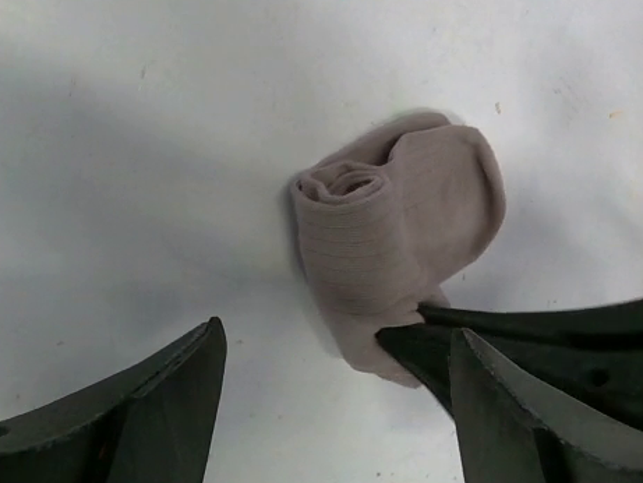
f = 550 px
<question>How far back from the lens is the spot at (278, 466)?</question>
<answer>24.8 cm</answer>
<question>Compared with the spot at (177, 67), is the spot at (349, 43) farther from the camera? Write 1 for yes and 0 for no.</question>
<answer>1</answer>
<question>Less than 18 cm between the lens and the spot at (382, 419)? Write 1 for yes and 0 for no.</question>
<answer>0</answer>
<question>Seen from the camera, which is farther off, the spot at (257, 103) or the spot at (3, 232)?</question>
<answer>the spot at (257, 103)</answer>
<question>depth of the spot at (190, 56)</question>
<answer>18.0 cm</answer>
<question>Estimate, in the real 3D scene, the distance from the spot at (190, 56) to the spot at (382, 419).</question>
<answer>19.6 cm</answer>
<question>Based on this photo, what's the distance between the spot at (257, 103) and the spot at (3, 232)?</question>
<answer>8.9 cm</answer>
